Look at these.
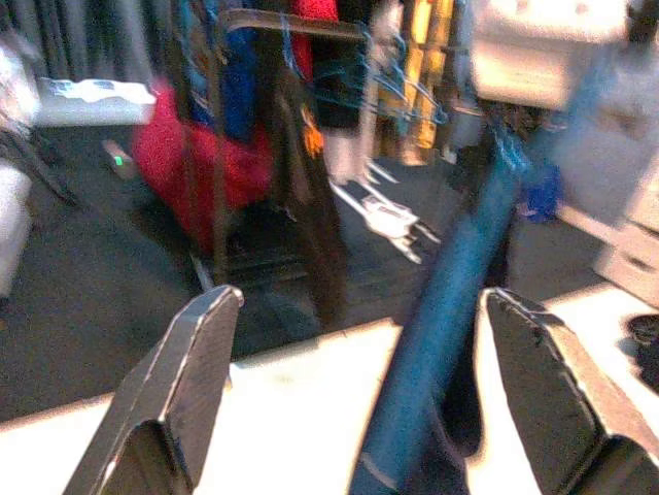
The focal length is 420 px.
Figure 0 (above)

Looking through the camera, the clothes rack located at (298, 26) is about 0.863 m away.
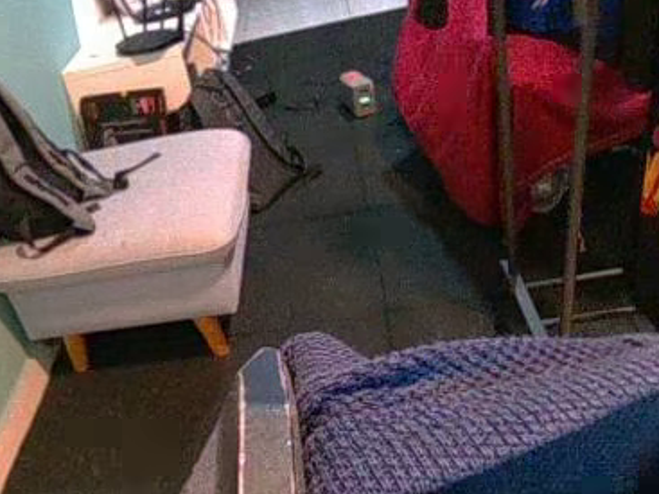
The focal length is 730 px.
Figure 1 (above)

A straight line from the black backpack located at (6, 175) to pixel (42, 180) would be 0.078 m long.
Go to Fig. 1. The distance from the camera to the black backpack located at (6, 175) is 1.213 m.
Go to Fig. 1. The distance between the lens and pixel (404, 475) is 0.070 m.
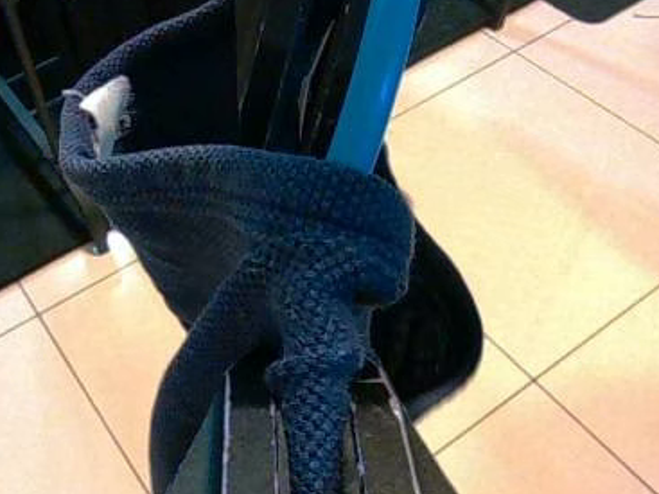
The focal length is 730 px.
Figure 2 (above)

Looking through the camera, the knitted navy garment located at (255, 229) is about 0.094 m away.
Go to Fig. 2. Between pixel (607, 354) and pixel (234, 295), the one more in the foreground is pixel (234, 295).
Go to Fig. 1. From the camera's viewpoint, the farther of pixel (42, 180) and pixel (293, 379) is pixel (42, 180).
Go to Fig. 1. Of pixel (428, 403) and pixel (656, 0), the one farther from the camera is pixel (656, 0).
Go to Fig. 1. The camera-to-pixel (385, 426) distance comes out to 0.075 m.
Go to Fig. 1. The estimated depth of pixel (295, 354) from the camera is 0.095 m.
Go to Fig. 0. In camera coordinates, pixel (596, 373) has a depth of 0.074 m.
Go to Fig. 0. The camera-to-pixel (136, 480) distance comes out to 0.065 m.
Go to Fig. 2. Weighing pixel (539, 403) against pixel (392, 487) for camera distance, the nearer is pixel (392, 487).
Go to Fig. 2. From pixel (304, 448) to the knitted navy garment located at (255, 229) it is 0.030 m.
